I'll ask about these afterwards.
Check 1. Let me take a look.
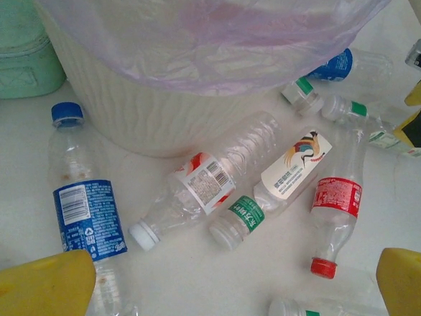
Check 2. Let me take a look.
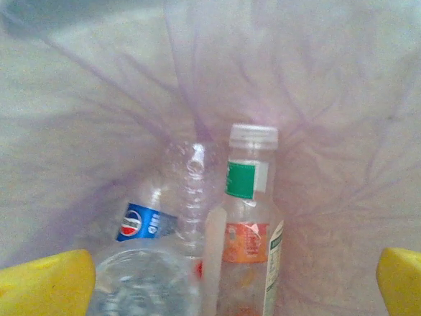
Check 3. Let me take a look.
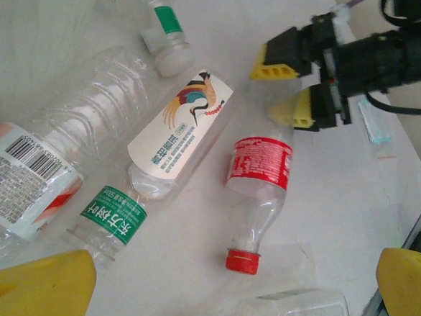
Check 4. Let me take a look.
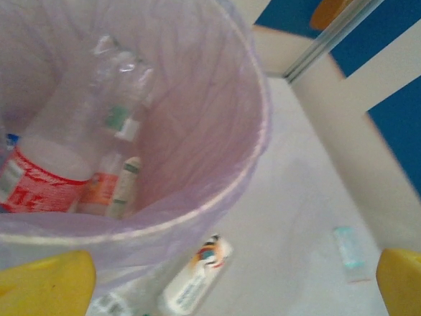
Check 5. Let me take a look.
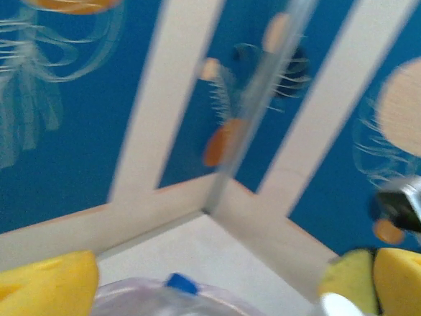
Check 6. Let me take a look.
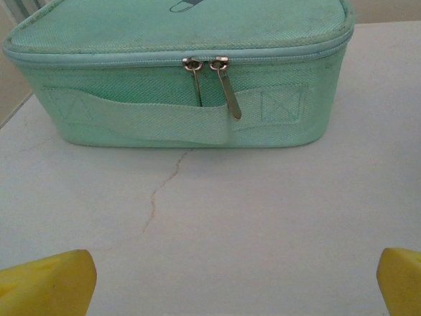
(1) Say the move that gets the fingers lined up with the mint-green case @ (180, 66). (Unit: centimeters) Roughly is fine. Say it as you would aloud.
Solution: Three centimetres to the left / five centimetres up.
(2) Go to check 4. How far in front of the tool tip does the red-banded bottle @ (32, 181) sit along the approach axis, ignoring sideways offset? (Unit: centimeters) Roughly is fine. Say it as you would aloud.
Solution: Thirteen centimetres.
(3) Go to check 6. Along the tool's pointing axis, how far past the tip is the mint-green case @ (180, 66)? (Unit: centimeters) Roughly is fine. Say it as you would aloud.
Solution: Eleven centimetres.
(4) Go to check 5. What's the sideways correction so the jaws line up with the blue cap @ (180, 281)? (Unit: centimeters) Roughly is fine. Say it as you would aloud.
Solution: Five centimetres to the left.
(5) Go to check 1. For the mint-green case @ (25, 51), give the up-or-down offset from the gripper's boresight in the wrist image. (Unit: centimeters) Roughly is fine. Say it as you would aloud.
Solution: Five centimetres up.
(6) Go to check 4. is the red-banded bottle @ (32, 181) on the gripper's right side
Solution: No.
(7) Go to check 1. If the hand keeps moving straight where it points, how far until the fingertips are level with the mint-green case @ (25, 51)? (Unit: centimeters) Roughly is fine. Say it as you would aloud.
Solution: Twenty-two centimetres.
